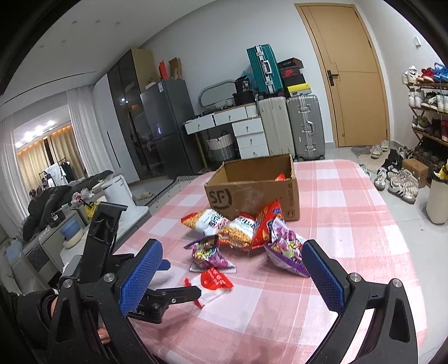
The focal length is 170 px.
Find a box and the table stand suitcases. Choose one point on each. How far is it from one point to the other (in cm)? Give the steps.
Box: at (252, 193), depth ≈ 35.6 cm
Table stand suitcases: at (305, 126), depth ≈ 175.9 cm
Offset across the image ≈ 113.3 cm
Depth offset = 175.9 - 35.6 = 140.3 cm
Total distance = sqrt(offset across the image^2 + depth offset^2) = sqrt(113.3^2 + 140.3^2) = 180.3 cm
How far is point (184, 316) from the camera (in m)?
0.219
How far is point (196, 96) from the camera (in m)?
2.404
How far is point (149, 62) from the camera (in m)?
2.106
